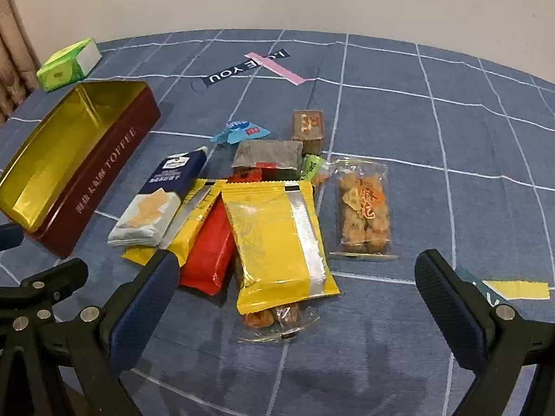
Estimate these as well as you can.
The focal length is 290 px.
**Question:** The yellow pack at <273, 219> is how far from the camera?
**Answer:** 203 mm

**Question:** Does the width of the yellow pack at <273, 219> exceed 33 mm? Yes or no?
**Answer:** yes

